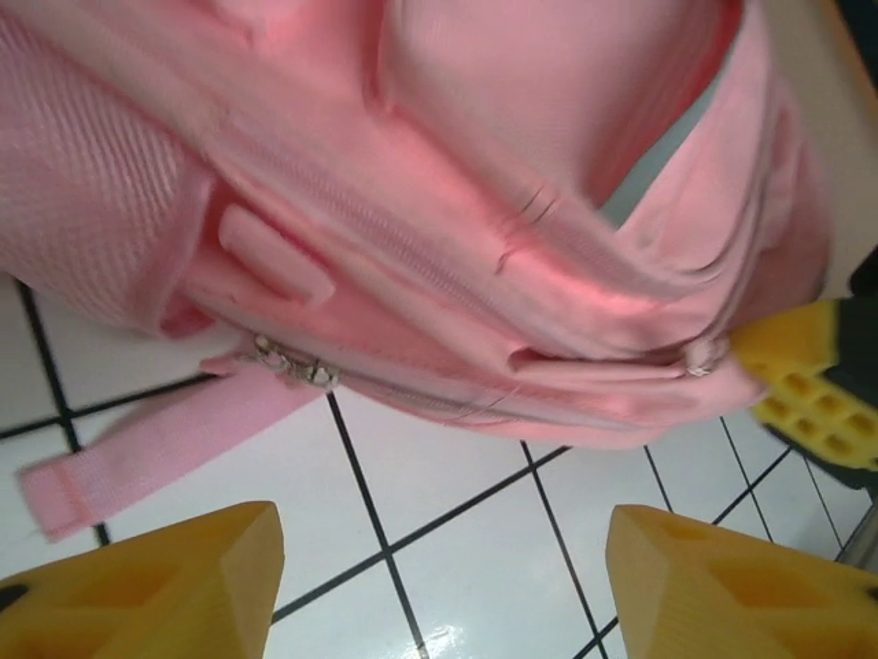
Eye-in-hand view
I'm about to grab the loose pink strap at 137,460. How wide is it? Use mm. 31 millimeters.
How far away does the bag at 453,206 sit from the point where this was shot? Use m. 0.142 meters.
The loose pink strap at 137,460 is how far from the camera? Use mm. 200 millimeters.
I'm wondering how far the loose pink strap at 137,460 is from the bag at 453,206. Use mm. 152 millimeters.
